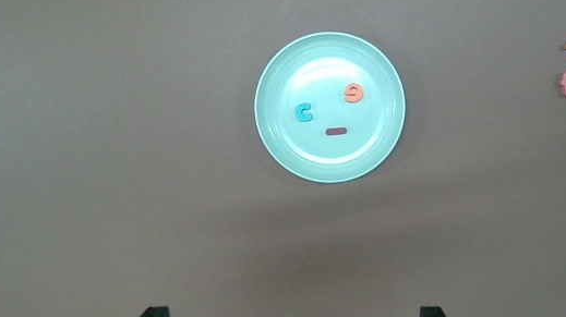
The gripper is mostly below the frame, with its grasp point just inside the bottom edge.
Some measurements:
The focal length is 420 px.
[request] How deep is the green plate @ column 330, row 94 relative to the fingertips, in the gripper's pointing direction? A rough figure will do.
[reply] 42 centimetres
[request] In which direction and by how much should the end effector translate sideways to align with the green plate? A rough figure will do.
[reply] right: 2 centimetres
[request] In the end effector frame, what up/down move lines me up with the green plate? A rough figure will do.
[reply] up: 11 centimetres
